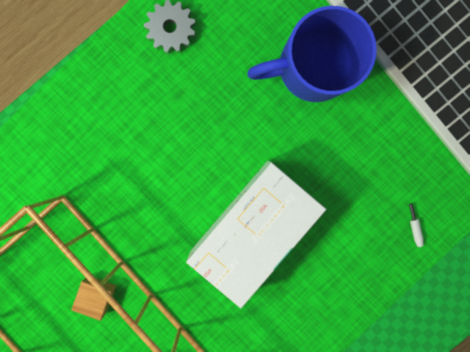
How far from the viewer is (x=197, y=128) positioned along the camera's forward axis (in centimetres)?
70.1

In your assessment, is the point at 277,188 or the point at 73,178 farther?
the point at 73,178

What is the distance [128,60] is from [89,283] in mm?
236

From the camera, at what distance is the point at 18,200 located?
2.312ft

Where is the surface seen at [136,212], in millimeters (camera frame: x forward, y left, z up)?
(705, 105, -39)

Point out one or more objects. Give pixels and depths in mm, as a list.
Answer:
- mug [323, 55]: 694 mm
- gear [166, 18]: 675 mm

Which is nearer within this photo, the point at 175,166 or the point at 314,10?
the point at 314,10

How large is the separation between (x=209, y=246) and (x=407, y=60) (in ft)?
0.916

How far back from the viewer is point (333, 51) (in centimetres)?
69.3

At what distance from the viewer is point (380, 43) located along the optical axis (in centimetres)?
68.0

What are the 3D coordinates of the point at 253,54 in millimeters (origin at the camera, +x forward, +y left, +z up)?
(697, -20, 128)

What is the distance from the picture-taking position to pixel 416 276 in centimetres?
70.9

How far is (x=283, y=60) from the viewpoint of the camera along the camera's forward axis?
0.601 metres

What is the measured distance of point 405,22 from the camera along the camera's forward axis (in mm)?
682

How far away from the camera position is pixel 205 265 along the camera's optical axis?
0.635m

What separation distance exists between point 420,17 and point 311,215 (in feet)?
0.778

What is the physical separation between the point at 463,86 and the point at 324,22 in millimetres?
163

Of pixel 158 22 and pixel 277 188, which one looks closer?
pixel 277 188
